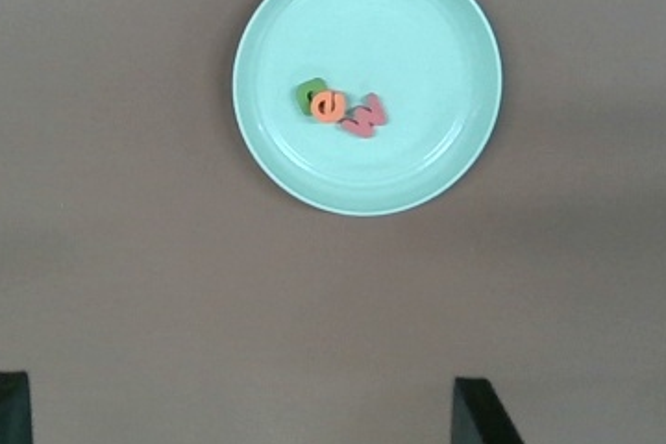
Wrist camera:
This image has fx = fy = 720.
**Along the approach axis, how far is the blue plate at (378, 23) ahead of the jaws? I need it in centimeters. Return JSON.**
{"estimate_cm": 38.4}

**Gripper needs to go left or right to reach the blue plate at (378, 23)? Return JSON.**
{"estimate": "right"}

